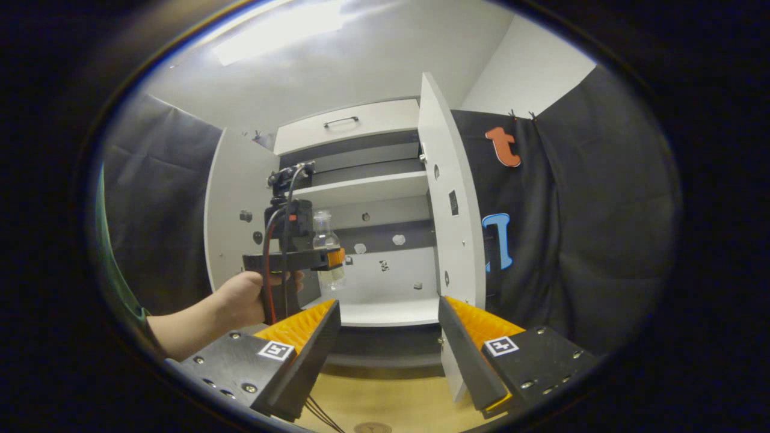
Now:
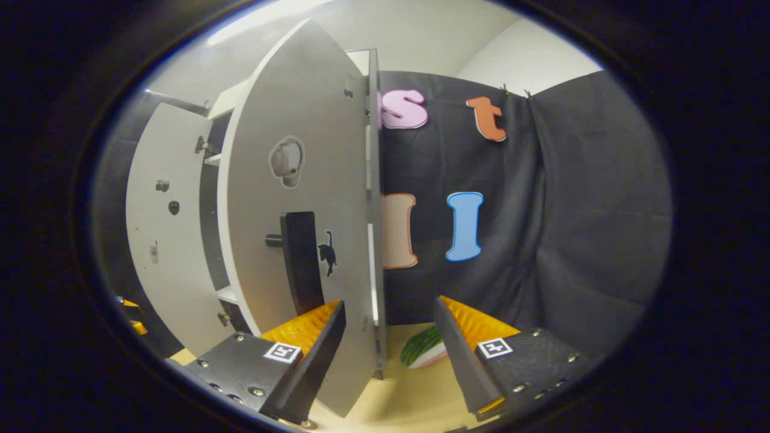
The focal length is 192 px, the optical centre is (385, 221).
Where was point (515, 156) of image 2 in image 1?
[530, 176]
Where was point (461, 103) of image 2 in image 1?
[481, 136]
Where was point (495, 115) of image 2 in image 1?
[510, 143]
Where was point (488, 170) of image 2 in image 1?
[511, 192]
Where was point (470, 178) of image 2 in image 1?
[499, 202]
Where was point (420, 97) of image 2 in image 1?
hidden
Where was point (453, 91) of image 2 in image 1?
[473, 125]
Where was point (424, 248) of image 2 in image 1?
hidden
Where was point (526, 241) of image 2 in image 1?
[548, 248]
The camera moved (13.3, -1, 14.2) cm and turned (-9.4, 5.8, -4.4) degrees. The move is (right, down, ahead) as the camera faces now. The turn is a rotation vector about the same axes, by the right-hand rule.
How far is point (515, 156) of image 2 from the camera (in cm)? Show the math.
In image 1: (530, 176)
Lens distortion: too large to triangulate
Depth ≈ 69.2 cm
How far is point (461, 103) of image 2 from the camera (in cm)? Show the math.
In image 1: (481, 136)
Lens distortion: too large to triangulate
Depth ≈ 67.3 cm
